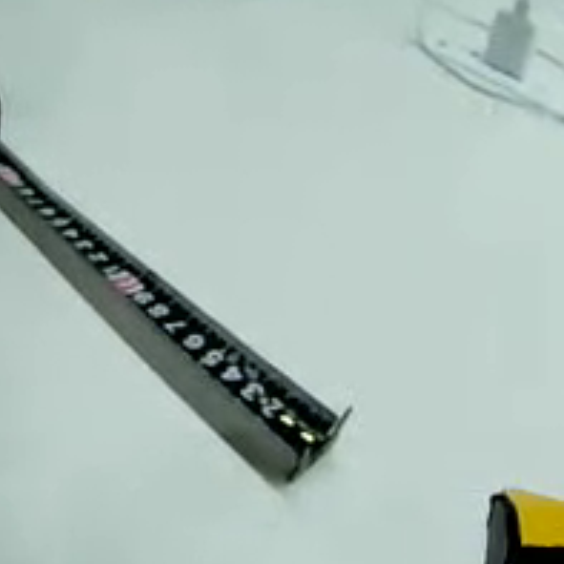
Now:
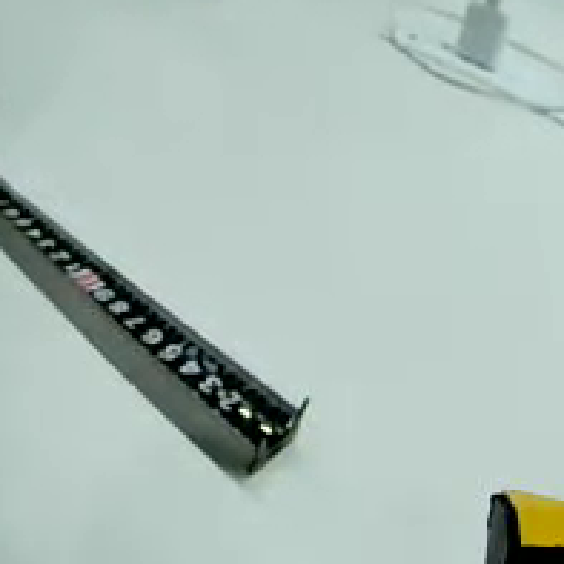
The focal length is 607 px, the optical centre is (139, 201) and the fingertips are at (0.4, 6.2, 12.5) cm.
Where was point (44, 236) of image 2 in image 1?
[81, 236]
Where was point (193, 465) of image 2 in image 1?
[227, 470]
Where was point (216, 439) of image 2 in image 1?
[256, 445]
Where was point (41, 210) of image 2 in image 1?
[78, 210]
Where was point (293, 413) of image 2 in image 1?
[334, 421]
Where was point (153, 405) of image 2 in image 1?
[192, 409]
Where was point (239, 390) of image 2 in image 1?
[280, 397]
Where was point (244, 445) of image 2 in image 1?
[286, 452]
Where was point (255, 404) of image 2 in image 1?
[297, 411]
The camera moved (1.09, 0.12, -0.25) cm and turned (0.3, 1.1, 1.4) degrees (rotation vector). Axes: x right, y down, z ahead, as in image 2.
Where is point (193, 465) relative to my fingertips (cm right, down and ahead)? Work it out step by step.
In image 1: (227, 470)
Lens distortion: too large to triangulate
Estimated depth: about 18.9 cm
Right of the camera: about 1.8 cm
Down from the camera: about 8.8 cm
Offset = (right, down, depth) - fingertips = (1.8, 8.8, 18.9) - (0.4, 6.2, 12.5) = (1.4, 2.6, 6.4) cm
Between the fingers? no
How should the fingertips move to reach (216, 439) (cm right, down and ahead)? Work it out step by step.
In image 1: (256, 445)
Lens distortion: too large to triangulate
Estimated depth: about 19.0 cm
Right of the camera: about 2.5 cm
Down from the camera: about 7.9 cm
Offset = (right, down, depth) - fingertips = (2.5, 7.9, 19.0) - (0.4, 6.2, 12.5) = (2.1, 1.7, 6.5) cm
Between the fingers? no
